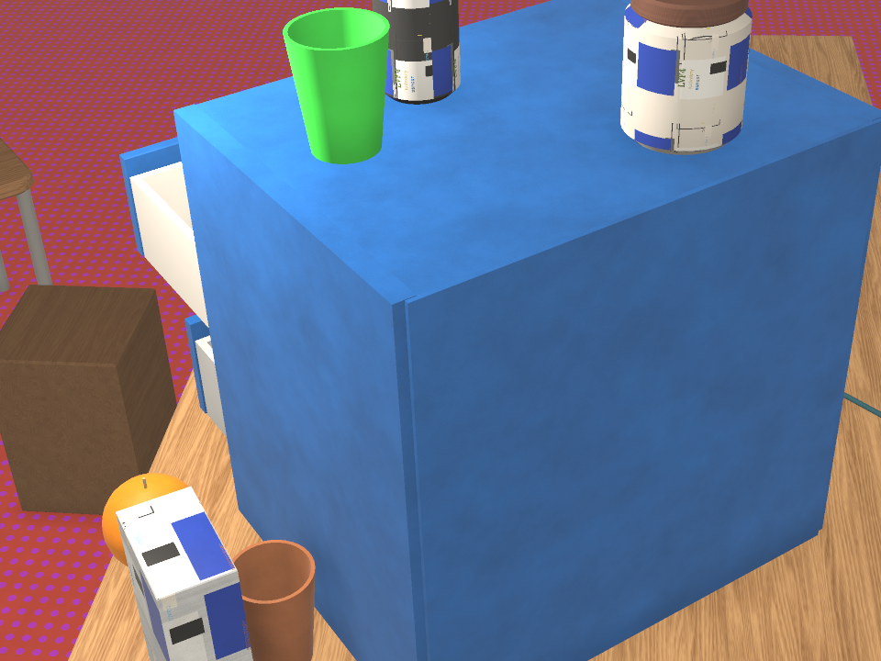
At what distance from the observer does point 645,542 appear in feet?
3.42

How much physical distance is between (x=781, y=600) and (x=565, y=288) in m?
0.40

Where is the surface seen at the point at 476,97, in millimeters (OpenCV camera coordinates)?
(26, -167, 1007)

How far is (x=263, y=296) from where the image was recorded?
3.208ft

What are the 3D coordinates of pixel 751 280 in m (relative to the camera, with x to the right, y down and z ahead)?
(0.213, -0.034, 0.960)

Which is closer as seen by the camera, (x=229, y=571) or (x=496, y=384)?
(x=496, y=384)

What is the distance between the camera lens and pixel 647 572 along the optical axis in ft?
3.49

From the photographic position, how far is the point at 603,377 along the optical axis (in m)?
0.92

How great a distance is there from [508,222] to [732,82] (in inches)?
6.94

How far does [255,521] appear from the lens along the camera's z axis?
1.20m

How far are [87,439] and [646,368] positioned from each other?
1.72 meters

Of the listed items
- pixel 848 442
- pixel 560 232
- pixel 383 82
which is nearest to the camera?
pixel 560 232

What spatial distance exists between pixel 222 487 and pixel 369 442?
39.4 cm

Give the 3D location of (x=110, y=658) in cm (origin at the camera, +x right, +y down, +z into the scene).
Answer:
(-25.8, 25.7, 109.6)

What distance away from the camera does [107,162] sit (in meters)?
3.71

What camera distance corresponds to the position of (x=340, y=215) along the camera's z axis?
878mm

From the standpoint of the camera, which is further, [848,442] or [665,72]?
[848,442]

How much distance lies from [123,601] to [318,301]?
39.5 centimetres

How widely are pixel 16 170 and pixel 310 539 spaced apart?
6.086 feet

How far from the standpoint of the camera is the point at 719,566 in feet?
3.66

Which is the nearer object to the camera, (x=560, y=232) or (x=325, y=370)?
(x=560, y=232)

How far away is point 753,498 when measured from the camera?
3.592 feet

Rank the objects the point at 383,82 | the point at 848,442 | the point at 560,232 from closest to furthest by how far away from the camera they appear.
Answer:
1. the point at 560,232
2. the point at 383,82
3. the point at 848,442
